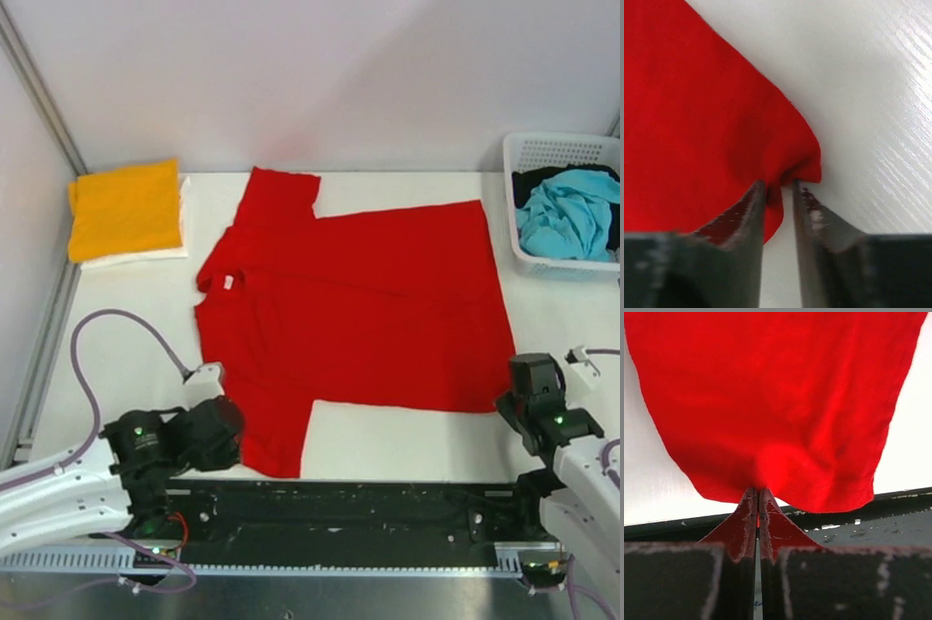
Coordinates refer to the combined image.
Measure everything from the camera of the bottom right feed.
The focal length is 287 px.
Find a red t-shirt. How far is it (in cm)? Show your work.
Location: (771, 401)
Edge pixels: (647, 407), (895, 407)
Size in pixels = 895 - 647 = 248 px
Physical size ~ 15.6 cm
Depth = focal length * physical size / size in pixels = 287 * 15.6 / 248 = 18.1 cm
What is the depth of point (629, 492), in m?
0.168
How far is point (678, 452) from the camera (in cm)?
16.2
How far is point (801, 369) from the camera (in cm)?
17.0
